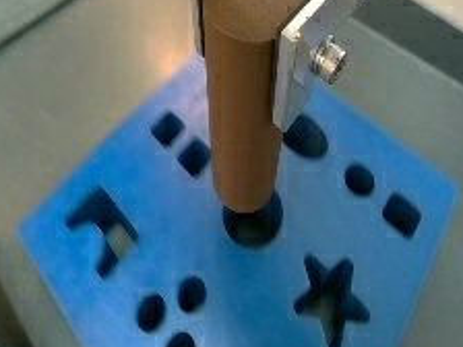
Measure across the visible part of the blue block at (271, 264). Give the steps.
True size: about 24.8 cm
Edge pixels: (63, 184), (408, 317)
Size in pixels = sqrt((408 - 63)^2 + (317 - 184)^2) = 370 px
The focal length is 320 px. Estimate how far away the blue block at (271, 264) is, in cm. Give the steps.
Depth = focal length * true size / size in pixels = 320 * 24.8 / 370 = 21.4 cm
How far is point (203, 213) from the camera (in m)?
0.231
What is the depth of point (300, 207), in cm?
23.2
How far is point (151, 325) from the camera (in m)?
0.222
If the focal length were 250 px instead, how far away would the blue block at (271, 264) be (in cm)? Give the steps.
Depth = focal length * true size / size in pixels = 250 * 24.8 / 370 = 16.8 cm
